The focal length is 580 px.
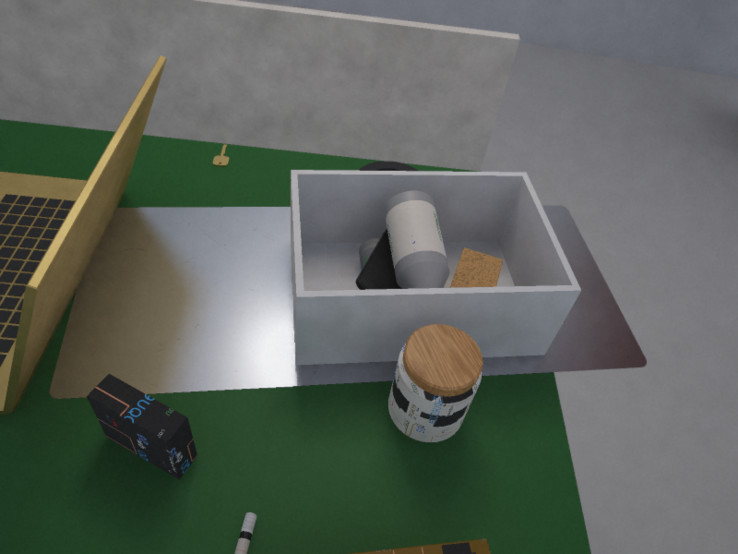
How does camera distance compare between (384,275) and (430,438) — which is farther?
(384,275)

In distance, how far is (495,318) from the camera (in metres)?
0.638

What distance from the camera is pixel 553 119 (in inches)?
98.08

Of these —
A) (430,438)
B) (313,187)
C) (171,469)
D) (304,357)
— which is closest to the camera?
(171,469)

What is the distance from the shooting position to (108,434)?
0.573 m

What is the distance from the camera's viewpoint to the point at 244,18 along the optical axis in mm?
1021

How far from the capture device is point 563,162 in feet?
7.504

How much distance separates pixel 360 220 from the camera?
2.522 ft

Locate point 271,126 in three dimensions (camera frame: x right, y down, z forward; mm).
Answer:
(-197, -304, 1182)

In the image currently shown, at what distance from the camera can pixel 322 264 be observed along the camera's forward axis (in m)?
0.765

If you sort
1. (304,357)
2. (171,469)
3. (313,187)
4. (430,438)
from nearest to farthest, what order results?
(171,469) < (430,438) < (304,357) < (313,187)

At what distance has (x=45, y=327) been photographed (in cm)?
57.3

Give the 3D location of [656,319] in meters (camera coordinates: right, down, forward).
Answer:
(0.875, 0.131, 1.777)

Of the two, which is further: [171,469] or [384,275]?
[384,275]

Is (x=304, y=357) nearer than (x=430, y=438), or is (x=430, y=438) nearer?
(x=430, y=438)

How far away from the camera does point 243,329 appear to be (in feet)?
2.254

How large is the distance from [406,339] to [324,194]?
214 mm

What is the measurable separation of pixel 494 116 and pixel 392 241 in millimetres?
575

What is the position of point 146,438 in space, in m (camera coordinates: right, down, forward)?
(-0.200, 0.144, 0.523)

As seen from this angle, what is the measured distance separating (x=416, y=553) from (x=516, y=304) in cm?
26.8

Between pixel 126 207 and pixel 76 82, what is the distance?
1.590ft

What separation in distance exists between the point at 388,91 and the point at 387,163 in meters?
0.324

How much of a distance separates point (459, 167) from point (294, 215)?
66.9 centimetres
